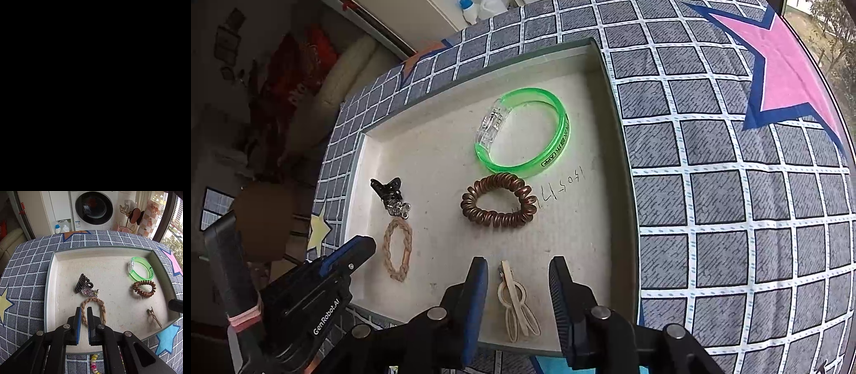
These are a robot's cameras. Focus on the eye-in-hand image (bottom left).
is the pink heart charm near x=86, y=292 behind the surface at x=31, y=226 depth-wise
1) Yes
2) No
2) No

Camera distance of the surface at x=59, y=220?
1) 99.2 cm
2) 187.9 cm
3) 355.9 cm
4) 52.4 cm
1) 99.2 cm

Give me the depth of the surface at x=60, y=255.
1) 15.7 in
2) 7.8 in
2) 7.8 in

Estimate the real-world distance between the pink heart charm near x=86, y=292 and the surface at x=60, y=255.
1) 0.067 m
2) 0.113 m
2) 0.113 m

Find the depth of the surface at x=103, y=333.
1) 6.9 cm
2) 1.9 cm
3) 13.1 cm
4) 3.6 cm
1) 6.9 cm

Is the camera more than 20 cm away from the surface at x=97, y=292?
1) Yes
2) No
2) No

